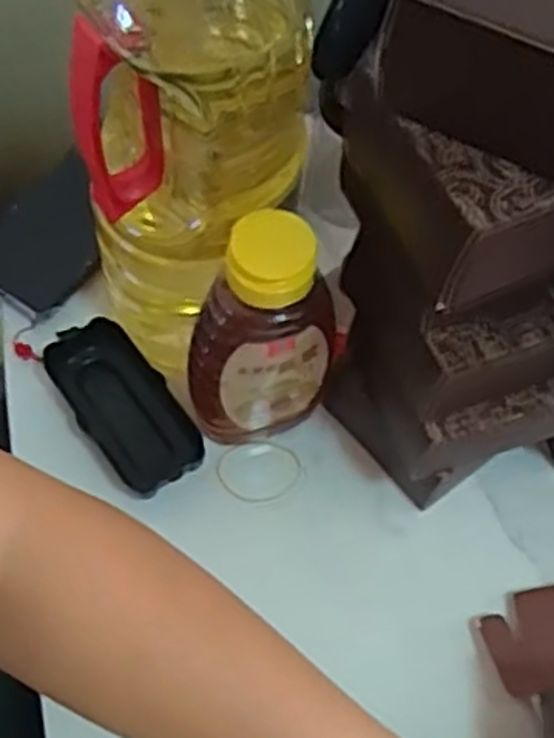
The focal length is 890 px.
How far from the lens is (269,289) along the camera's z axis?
410 mm

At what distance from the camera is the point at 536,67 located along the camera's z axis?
0.348 metres

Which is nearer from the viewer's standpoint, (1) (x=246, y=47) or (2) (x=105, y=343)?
(1) (x=246, y=47)

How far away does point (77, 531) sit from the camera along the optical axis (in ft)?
1.069

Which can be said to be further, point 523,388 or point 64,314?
point 64,314

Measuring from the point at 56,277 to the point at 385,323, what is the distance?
218 mm

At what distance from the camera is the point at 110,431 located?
516 millimetres

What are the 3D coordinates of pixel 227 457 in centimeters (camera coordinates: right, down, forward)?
(-2.9, 5.2, 51.6)

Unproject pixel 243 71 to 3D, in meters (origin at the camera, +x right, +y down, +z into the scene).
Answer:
(-0.017, -0.132, 0.421)

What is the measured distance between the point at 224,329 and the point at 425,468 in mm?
127

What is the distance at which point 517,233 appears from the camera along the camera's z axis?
327mm

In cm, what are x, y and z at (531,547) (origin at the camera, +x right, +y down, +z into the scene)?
(13.9, 9.9, 50.1)

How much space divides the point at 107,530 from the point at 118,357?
0.213 metres

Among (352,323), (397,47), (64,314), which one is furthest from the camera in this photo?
(64,314)

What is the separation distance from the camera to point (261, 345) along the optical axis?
434 mm

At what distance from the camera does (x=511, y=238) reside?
1.079ft

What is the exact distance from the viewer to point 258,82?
427 millimetres

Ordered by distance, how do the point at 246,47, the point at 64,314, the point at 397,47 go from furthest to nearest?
1. the point at 64,314
2. the point at 246,47
3. the point at 397,47

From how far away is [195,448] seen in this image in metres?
0.503

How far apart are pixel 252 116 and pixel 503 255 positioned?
158 millimetres

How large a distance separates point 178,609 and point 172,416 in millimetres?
193

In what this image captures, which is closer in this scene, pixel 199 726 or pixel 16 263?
pixel 199 726

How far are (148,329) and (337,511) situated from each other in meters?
0.157
